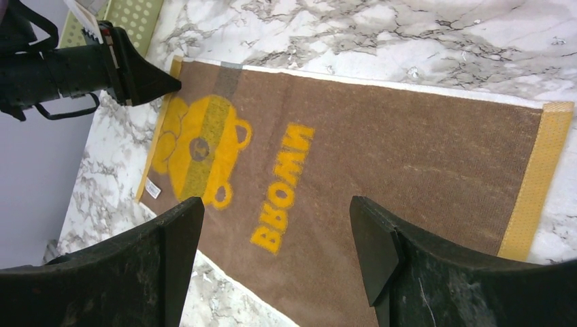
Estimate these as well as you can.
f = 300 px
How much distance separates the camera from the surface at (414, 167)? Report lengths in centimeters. Approximately 24.9 centimeters
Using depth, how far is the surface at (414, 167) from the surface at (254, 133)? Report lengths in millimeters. Approximately 192 millimeters
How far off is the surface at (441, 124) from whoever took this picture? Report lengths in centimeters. Approximately 24.2 centimeters
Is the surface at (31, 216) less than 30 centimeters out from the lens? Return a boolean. False
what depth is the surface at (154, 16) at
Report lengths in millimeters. Approximately 542 millimeters
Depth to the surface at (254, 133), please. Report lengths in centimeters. Approximately 36.1 centimeters
